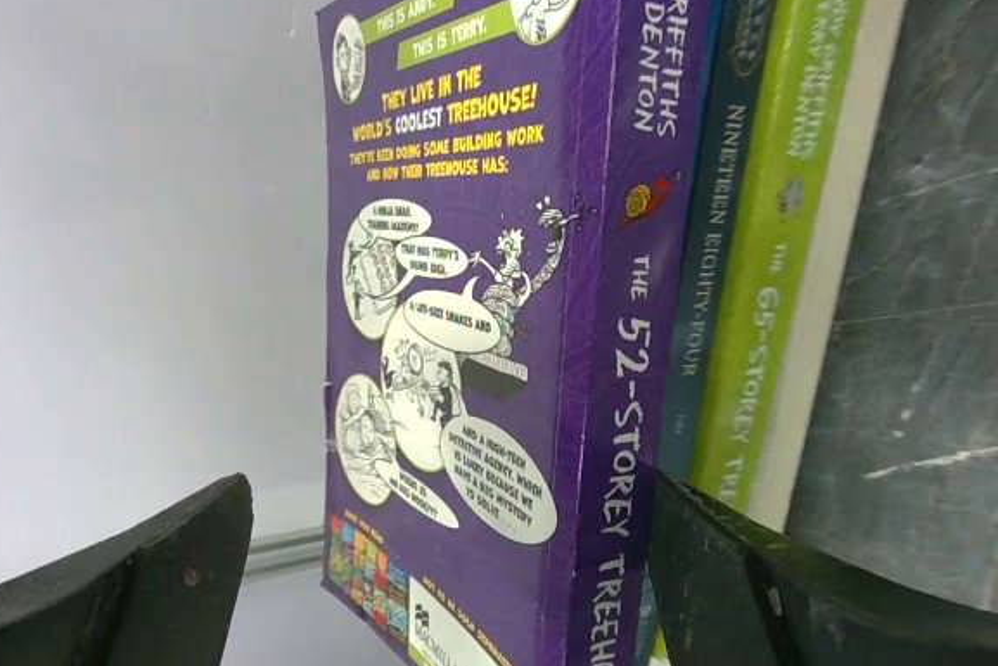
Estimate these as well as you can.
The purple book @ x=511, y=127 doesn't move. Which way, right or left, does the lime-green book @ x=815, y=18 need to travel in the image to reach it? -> left
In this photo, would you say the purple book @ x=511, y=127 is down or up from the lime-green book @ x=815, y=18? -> down
